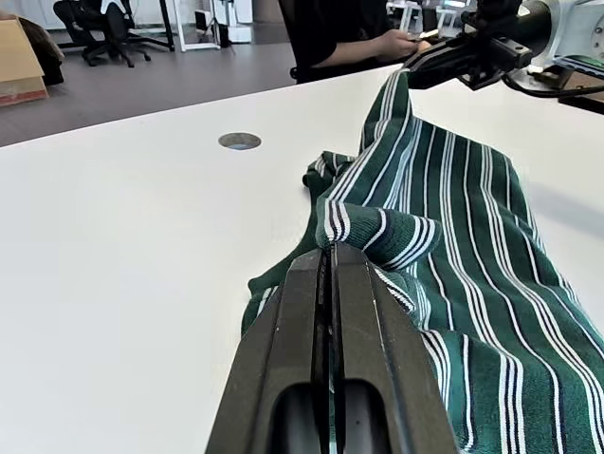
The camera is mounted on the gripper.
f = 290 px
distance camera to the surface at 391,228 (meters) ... 0.112
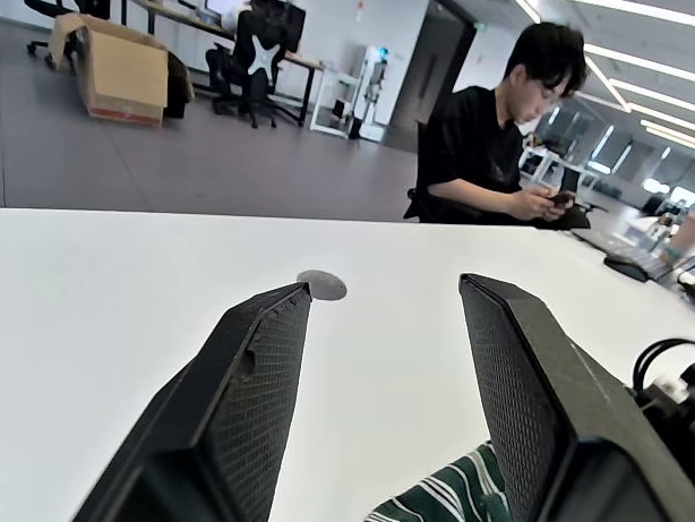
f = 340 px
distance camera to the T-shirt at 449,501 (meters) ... 0.207
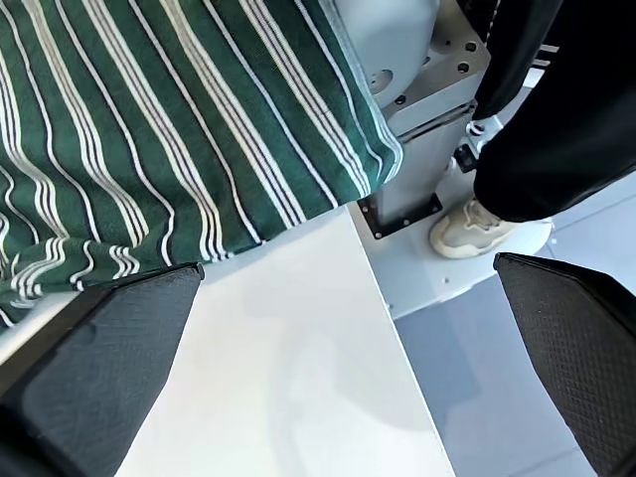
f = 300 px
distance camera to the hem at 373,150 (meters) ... 0.155
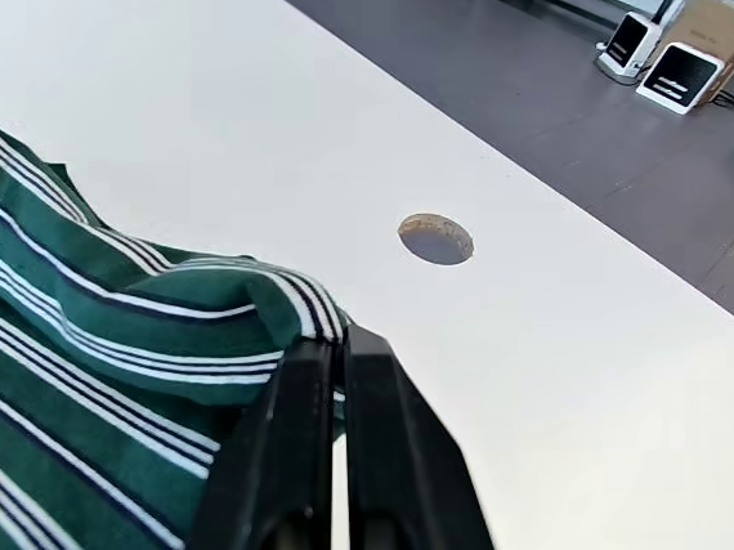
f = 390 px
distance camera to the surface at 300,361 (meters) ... 0.076
